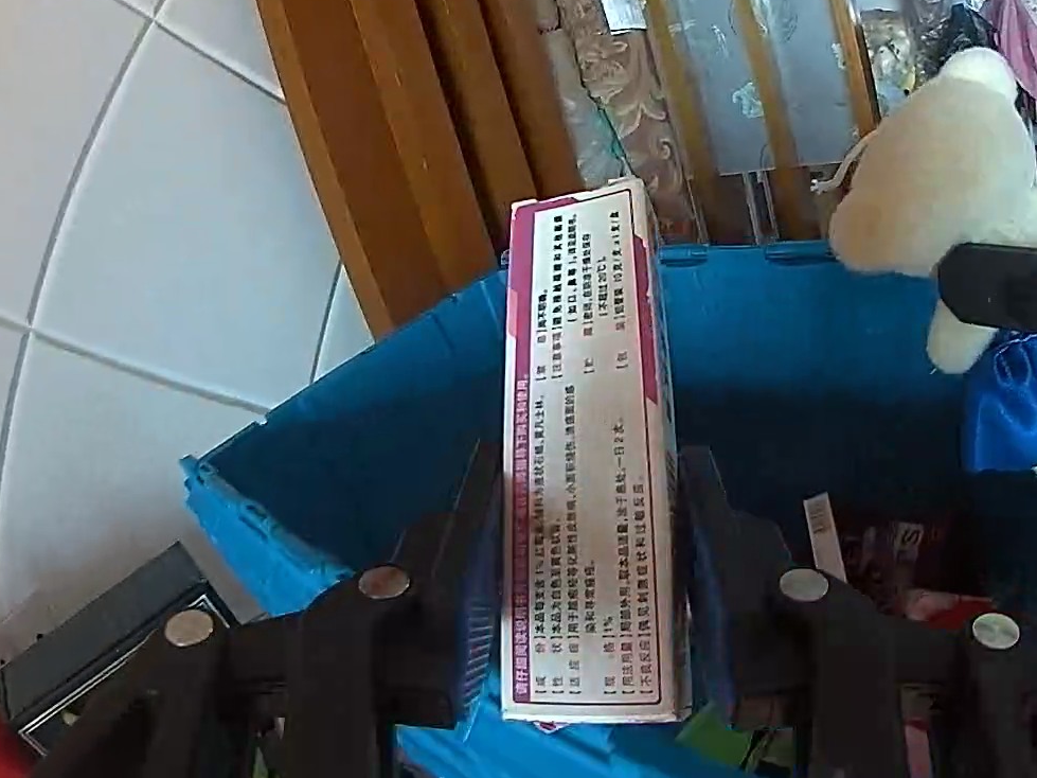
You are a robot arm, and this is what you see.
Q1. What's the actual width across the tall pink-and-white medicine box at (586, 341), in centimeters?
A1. Roughly 2.9 centimeters.

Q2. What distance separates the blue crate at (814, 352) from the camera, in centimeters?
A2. The depth is 49.6 centimeters.

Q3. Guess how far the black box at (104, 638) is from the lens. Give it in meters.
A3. The camera is 0.409 meters from the black box at (104, 638).

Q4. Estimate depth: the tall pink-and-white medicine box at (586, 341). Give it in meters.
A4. Estimated at 0.112 meters.

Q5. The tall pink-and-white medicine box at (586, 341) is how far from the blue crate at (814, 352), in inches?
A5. That's roughly 16.8 inches.

